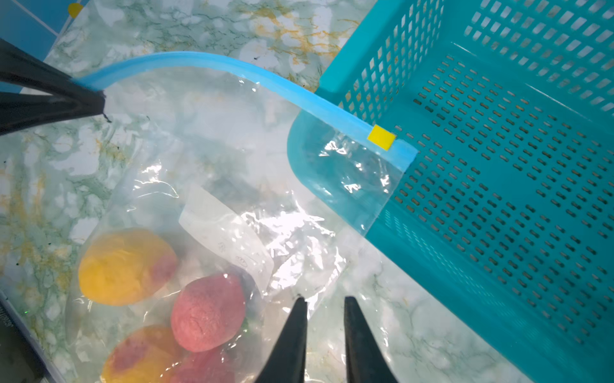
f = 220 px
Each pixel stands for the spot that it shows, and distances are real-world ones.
distance from the spot at pixel [279, 318] to the spot at pixel [65, 347] is roughly 10.9 inches
Along the camera's viewing axis, the spot at pixel [158, 107] is 11.8 inches out.
Of the spot at pixel [65, 347] and the spot at pixel [386, 246], the one with the larger depth is the spot at pixel [65, 347].
The scene depth at the spot at pixel [357, 96] is 7.2 inches.
Between the spot at pixel [329, 43] and the spot at pixel [279, 318], the greater distance from the camera belongs to the spot at pixel [329, 43].
The picture puts the spot at pixel [451, 147] at a depth of 9.5 inches.
